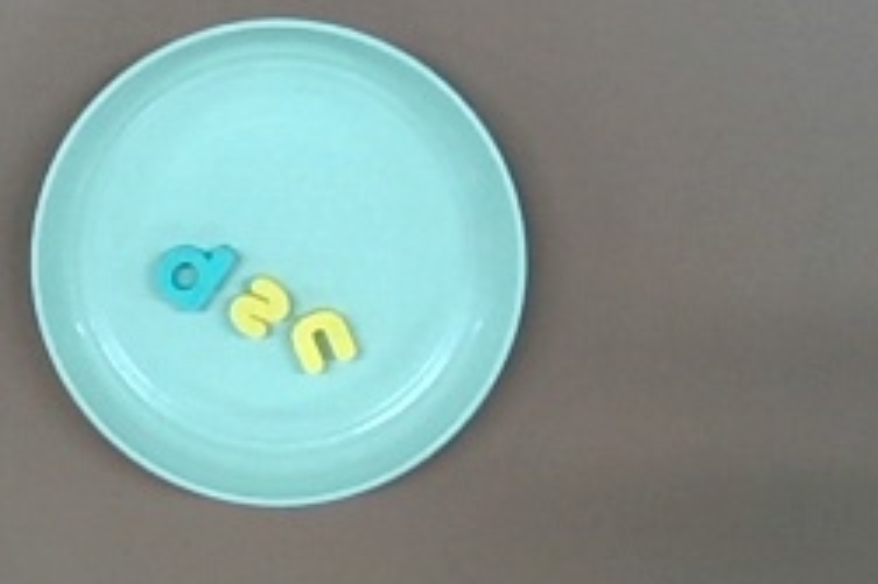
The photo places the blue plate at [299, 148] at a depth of 56 cm.
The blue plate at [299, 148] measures 20 cm across.
